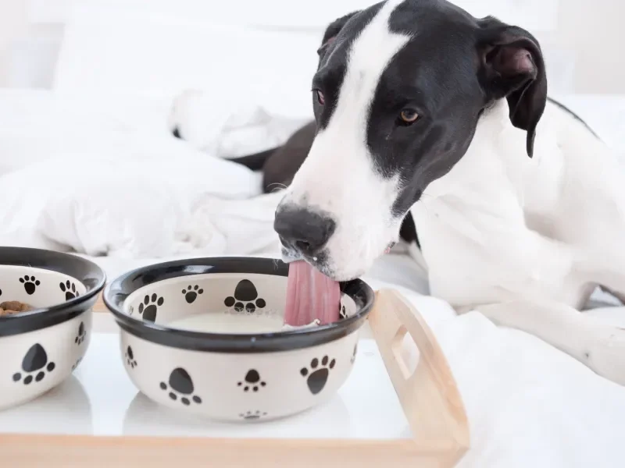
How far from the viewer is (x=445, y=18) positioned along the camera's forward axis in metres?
0.86

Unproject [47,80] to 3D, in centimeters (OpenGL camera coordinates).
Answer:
(-134, 77, -306)

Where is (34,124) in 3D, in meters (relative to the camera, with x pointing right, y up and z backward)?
(-0.85, 0.33, -1.85)

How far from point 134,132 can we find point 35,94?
0.44 meters

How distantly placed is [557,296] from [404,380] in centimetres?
64

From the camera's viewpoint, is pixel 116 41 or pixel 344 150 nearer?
pixel 344 150

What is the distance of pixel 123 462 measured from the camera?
503 mm

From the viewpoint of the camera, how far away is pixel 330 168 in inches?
30.0

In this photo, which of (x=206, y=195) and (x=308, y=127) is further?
(x=308, y=127)

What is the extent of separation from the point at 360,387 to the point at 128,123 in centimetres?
169

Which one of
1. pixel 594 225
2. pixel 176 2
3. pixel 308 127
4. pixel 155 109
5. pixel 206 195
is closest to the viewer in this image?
pixel 594 225

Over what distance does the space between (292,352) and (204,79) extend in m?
2.28

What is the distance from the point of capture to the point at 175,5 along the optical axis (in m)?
2.99

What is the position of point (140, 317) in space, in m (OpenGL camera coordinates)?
(-0.19, -0.09, -0.66)

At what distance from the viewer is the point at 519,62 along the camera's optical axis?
869 mm

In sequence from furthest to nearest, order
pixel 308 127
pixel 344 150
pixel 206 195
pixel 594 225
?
pixel 308 127 → pixel 206 195 → pixel 594 225 → pixel 344 150

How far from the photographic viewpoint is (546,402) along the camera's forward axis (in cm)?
69

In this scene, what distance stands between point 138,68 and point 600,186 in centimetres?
207

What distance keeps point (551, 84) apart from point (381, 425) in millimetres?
2762

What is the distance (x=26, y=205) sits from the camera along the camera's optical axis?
1.22 m

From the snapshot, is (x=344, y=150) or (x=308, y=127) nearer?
(x=344, y=150)

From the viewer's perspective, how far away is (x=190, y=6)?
2.99 meters

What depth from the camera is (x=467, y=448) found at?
0.52 metres
